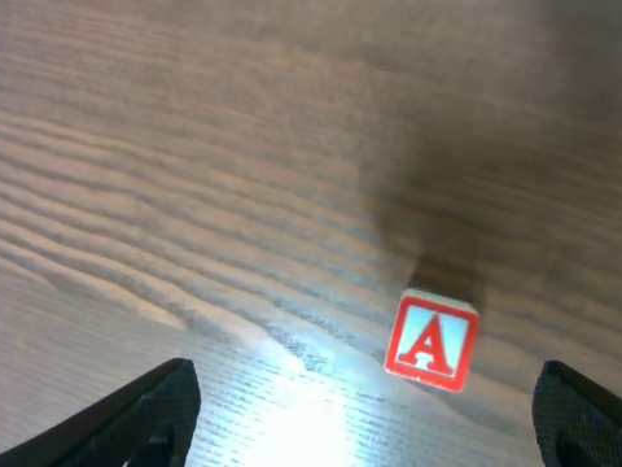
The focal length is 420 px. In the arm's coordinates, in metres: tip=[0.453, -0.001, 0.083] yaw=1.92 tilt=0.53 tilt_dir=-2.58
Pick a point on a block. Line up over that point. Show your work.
Block: pixel (433, 343)
Going straight down, the gripper lands at: (385, 323)
Error right in the picture ≈ 0.020 m
Error up in the picture ≈ -0.002 m
Picture right, in the arm's axes = (cos(yaw), sin(yaw)) = (cos(1.92), sin(1.92)) = (-0.342, 0.940)
Picture up, in the arm's axes = (-sin(yaw), cos(yaw)) = (-0.940, -0.342)
Move = error right × picture right + error up × picture up = 0.020 × (-0.342, 0.940) + (-0.002) × (-0.940, -0.342) = (-0.005, 0.019) m
Target = tip + move = (0.453, -0.001) + (-0.005, 0.019) = (0.448, 0.018) m
Distance to move = √((-0.005)² + 0.019²) = 0.01965 m
Already lined up (within 0.02 m)? 0.01965 < 0.02, so yes
